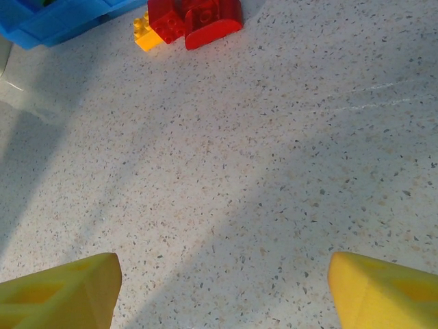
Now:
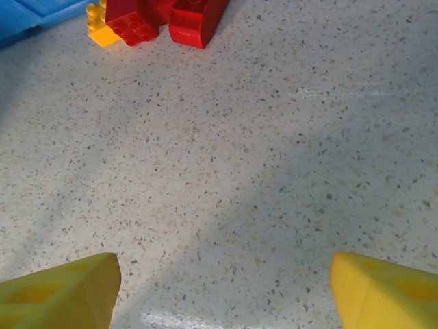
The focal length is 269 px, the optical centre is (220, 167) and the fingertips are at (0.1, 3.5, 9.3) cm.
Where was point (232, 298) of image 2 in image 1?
[241, 284]
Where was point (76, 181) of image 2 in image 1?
[114, 191]
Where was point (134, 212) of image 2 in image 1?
[160, 214]
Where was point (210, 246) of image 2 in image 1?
[223, 240]
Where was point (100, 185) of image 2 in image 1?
[133, 193]
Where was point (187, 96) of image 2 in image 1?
[203, 115]
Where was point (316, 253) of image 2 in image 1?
[312, 241]
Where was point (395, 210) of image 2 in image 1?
[380, 201]
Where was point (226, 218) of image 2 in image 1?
[236, 216]
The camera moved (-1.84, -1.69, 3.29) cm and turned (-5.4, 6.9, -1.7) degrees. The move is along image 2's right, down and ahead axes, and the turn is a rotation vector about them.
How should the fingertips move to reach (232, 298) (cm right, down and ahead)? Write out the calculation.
Same point in image 1: (241, 284)
Lens distortion: small
Without the rotation = (241, 284) rotated by (5.4, -6.9, 1.7) degrees = (205, 255)
Parallax in y = 255 − 298 = -43 px
Pixels from centre = 255 − 167 = 88 px
Depth = (focal length × move down − pixels from centre × move ahead) ÷ parallax = (269 × (-1.69) − 88 × 3.29) ÷ (-43) = (-454.61 − 289.52) ÷ (-43) = -744.13 ÷ (-43) = 17.3 cm
Right of the camera = (x − centre x) × depth ÷ focal length = (232 − 220) × 17.3 ÷ 269 = 0.8 cm
Down from the camera = (y − centre y) × depth ÷ focal length = (298 − 167) × 17.3 ÷ 269 = 8.4 cm
From the fingertips = (right, down, depth) − fingertips = (0.8, 8.4, 17.3) − (0.1, 3.5, 9.3) = (0.7, 4.9, 8.0) cm
Would closing now pinch that exact spot? no
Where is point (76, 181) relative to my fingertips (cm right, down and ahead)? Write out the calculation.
Same point in image 1: (114, 191)
Lens distortion: small
Without the rotation = (114, 191) rotated by (5.4, -6.9, 1.7) degrees = (75, 162)
Parallax in y = 162 − 181 = -19 px
Pixels from centre = 162 − 167 = -5 px
Depth = (focal length × move down − pixels from centre × move ahead) ÷ parallax = (269 × (-1.69) − (-5) × 3.29) ÷ (-19) = (-454.61 − (-16.45)) ÷ (-19) = -438.16 ÷ (-19) = 23.1 cm
Right of the camera = (x − centre x) × depth ÷ focal length = (76 − 220) × 23.1 ÷ 269 = -12.4 cm
Down from the camera = (y − centre y) × depth ÷ focal length = (181 − 167) × 23.1 ÷ 269 = 1.2 cm
From the fingertips = (right, down, depth) − fingertips = (-12.4, 1.2, 23.1) − (0.1, 3.5, 9.3) = (-12.5, -2.3, 13.8) cm
Would closing now pinch that exact spot? no
